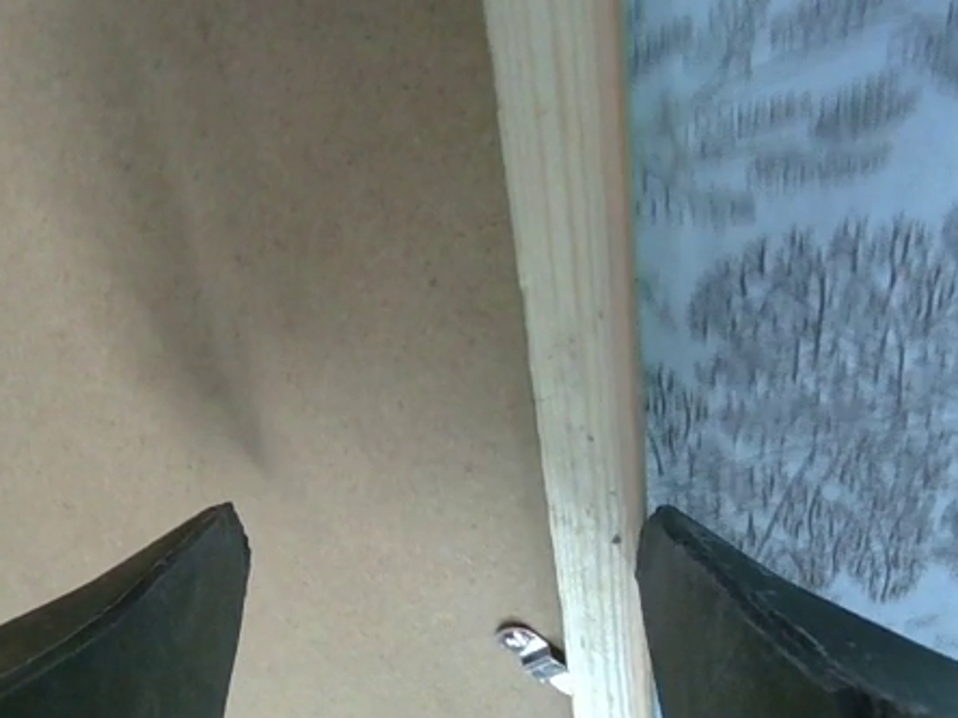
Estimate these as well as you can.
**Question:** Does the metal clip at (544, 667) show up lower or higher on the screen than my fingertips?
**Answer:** Lower.

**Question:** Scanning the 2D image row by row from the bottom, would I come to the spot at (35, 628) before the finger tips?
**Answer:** Yes.

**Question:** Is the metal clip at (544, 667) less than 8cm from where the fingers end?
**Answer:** Yes.

